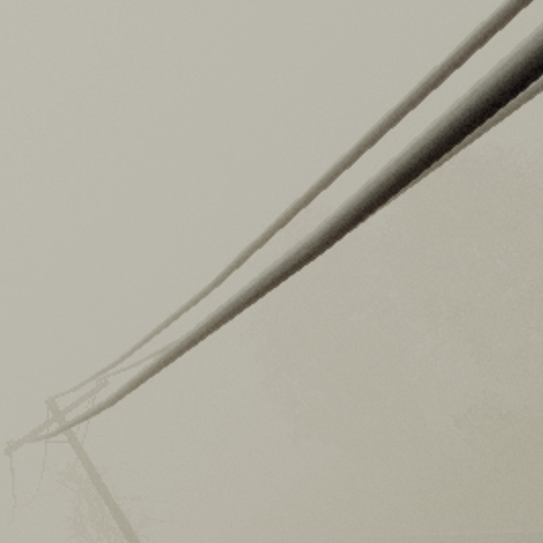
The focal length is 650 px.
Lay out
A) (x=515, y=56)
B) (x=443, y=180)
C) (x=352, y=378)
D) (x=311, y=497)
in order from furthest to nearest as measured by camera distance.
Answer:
1. (x=311, y=497)
2. (x=352, y=378)
3. (x=443, y=180)
4. (x=515, y=56)

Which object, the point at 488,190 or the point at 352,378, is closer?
the point at 488,190

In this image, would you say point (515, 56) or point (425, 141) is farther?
point (425, 141)

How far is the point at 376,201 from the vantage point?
1.91 m

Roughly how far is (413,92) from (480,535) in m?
29.7

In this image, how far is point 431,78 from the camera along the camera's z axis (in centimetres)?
311

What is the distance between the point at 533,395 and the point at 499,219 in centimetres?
1066

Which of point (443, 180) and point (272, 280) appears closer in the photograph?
point (272, 280)

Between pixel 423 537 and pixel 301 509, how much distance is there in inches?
769

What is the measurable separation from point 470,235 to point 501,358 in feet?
25.3

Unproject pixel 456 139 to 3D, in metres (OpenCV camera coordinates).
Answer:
(0.43, -0.33, 1.61)

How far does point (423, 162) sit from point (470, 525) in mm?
33025

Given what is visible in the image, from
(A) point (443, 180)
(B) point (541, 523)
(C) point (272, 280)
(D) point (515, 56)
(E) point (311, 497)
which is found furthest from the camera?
(E) point (311, 497)

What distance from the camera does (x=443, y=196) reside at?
1360 inches
